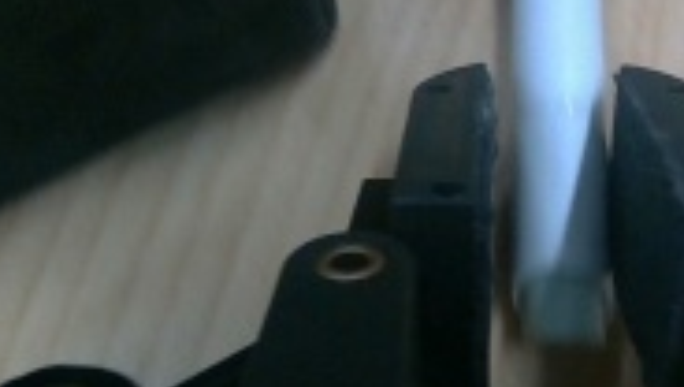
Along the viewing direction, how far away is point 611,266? 0.088 metres
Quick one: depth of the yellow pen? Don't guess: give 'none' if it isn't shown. none
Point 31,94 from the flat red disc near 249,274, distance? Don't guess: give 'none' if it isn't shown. none
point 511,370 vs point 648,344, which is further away point 511,370
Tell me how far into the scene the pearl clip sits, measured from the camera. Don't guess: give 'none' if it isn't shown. none
